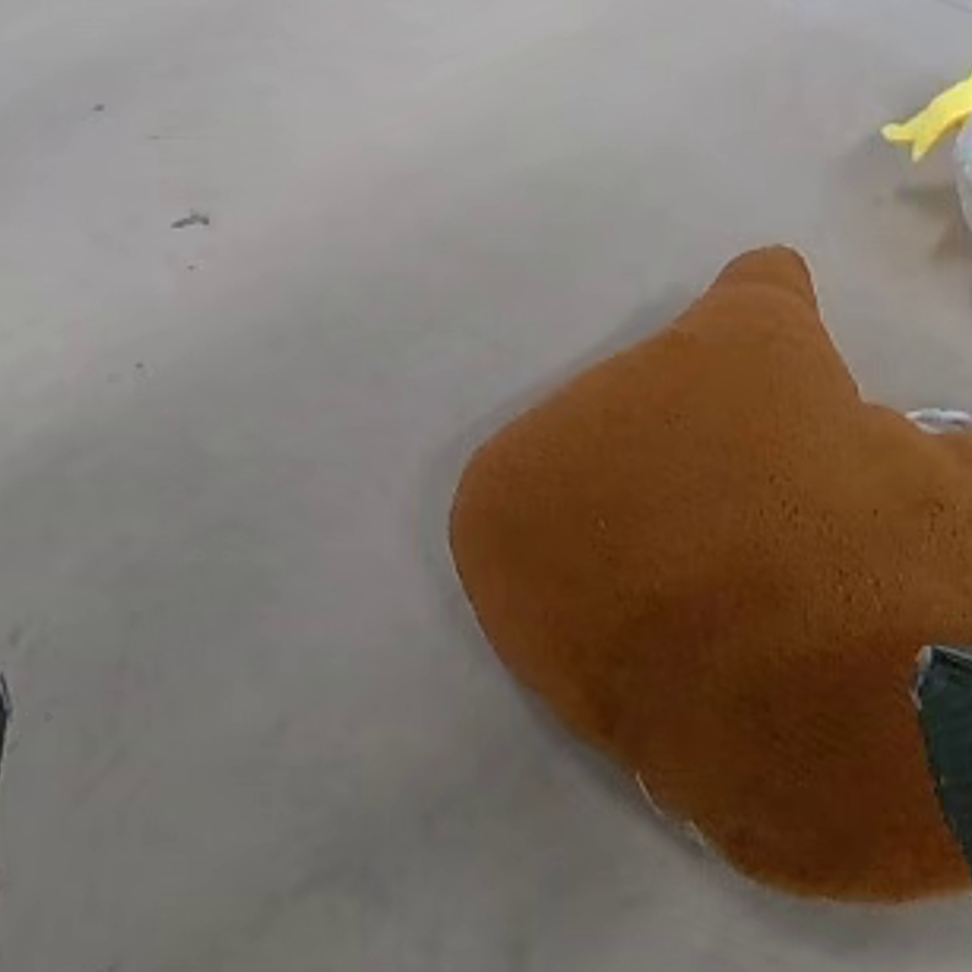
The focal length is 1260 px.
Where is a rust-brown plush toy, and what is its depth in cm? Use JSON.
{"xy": [717, 552], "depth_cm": 17.2}
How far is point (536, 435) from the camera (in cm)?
19.3
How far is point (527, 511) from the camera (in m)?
0.19
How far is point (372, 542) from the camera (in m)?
0.21
